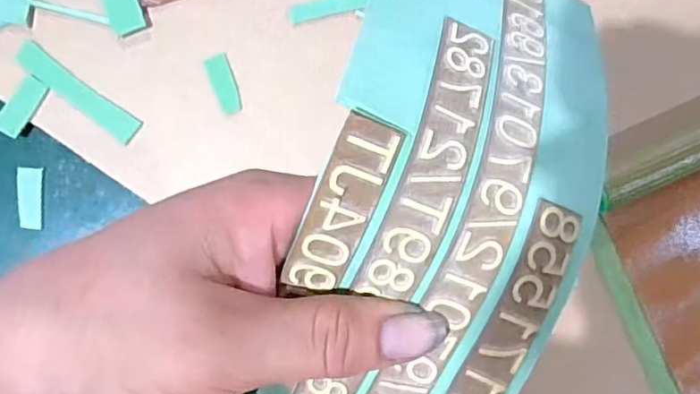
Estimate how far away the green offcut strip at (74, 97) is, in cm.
45.7
